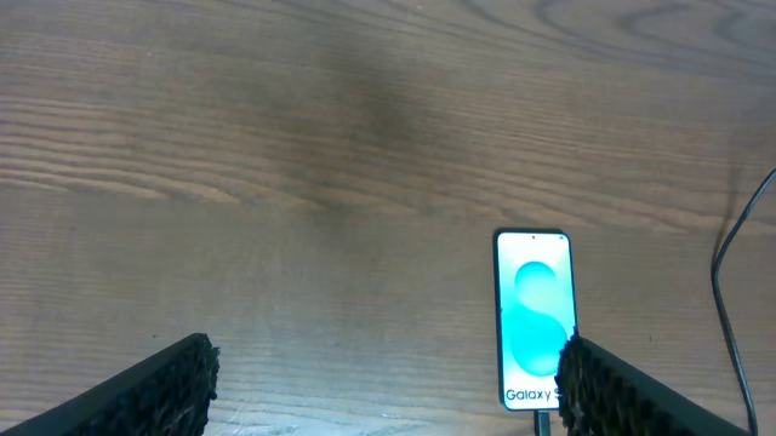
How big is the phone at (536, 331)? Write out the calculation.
Actual size ≈ 15.8 cm
Endpoints: (532, 229), (540, 408)
Apparent size = √((540 - 532)² + (408 - 229)²) = 179 px
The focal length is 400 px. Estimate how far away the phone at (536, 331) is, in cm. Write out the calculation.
Depth = focal length × actual size / apparent size = 400 × 15.8 / 179 = 35.3 cm
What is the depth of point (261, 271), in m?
0.333
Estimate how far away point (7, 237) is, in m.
0.308
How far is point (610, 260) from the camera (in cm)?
38.7
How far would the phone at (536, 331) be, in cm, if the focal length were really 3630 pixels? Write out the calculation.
Depth = focal length × actual size / apparent size = 3630 × 15.8 / 179 = 320.4 cm
